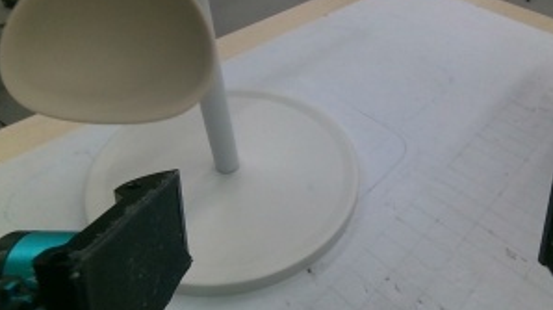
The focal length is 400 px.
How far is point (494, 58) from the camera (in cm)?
48.8
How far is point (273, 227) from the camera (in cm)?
28.1
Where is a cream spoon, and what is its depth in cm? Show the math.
Location: (110, 38)
Endpoints: (2, 34), (210, 34)
Span in pixels = 210 − 2 = 208 px
True span ≈ 8.7 cm
Depth = focal length × true span ÷ span in pixels = 400 × 8.7 ÷ 208 = 16.7 cm
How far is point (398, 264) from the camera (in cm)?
28.0
